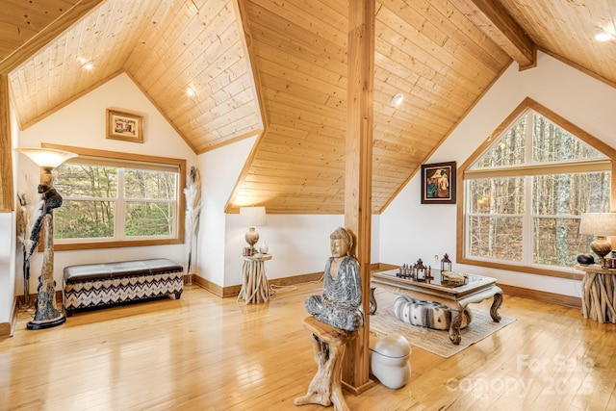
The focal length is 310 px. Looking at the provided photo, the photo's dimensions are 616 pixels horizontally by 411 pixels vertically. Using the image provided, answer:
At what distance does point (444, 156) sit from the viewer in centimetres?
530

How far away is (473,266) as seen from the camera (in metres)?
4.93

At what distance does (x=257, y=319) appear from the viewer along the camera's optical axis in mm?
3459

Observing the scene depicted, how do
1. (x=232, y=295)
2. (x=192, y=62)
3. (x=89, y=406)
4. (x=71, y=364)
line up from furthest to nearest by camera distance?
(x=232, y=295), (x=192, y=62), (x=71, y=364), (x=89, y=406)

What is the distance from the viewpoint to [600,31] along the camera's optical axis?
8.90 feet

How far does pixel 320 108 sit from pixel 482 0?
188cm

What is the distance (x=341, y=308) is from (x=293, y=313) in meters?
1.85

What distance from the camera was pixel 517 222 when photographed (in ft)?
15.1

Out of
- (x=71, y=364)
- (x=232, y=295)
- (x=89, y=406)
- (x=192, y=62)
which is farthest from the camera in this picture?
(x=232, y=295)

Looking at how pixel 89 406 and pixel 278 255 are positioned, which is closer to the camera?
pixel 89 406

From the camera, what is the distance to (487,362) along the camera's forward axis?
2.53m

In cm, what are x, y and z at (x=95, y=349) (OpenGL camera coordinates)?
(-184, -125, -267)

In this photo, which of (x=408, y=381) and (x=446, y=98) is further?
(x=446, y=98)

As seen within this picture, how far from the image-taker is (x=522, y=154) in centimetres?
454

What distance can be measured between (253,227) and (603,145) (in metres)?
4.59

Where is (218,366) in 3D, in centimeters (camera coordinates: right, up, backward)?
(-71, -126, -241)

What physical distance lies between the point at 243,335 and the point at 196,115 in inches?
115

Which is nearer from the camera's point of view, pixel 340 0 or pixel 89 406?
pixel 89 406

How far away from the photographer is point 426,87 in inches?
164

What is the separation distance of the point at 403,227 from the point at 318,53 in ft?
12.5

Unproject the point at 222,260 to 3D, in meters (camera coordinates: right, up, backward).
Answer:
(-1.19, -0.77, -4.29)

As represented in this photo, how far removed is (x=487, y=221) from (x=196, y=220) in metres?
4.63

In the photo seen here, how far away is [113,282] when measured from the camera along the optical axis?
3.71 m
